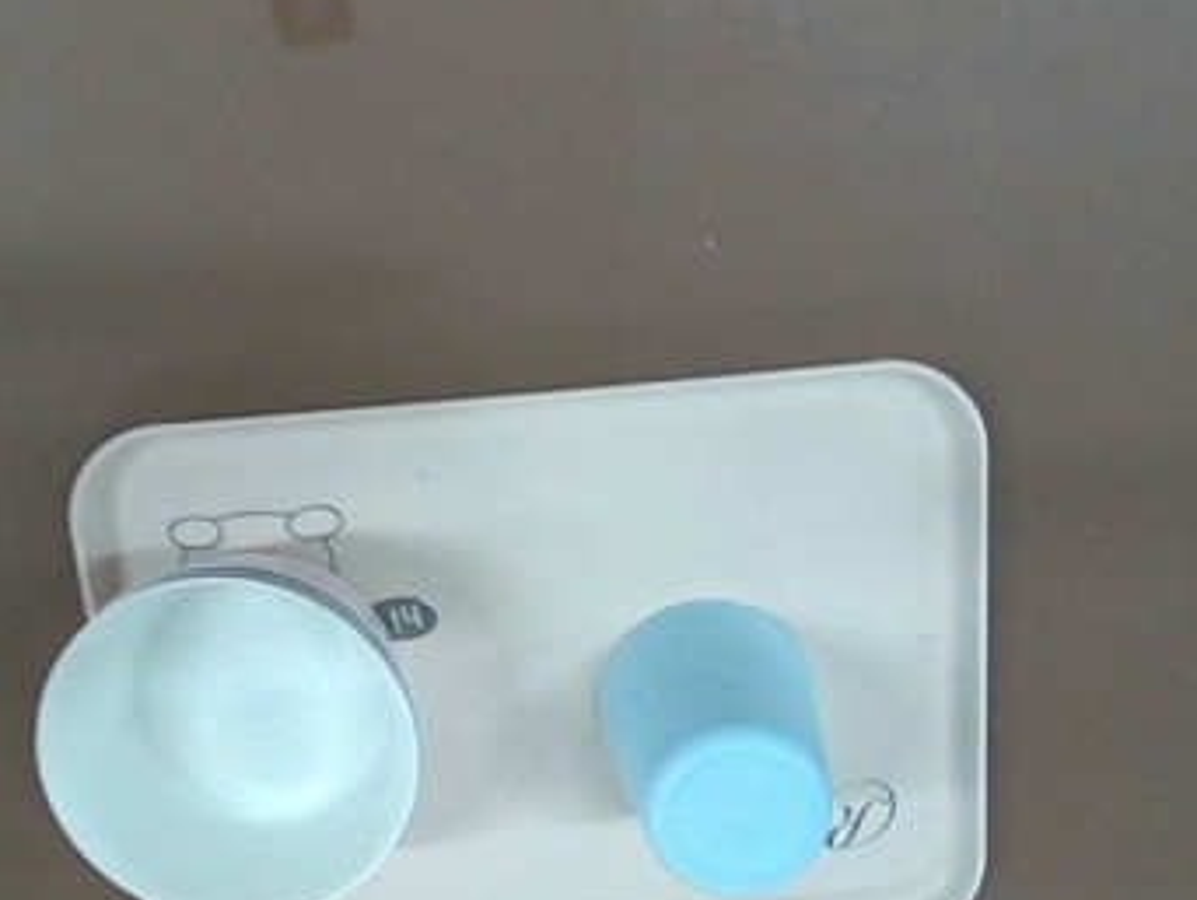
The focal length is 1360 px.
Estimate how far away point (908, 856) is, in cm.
49.7
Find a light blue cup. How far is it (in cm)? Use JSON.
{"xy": [712, 747], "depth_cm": 39.7}
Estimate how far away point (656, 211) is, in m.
0.43
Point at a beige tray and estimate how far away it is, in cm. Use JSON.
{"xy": [533, 467], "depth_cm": 45.8}
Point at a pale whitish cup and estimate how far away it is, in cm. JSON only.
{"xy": [229, 747], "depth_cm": 46.9}
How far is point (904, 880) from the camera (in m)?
0.50
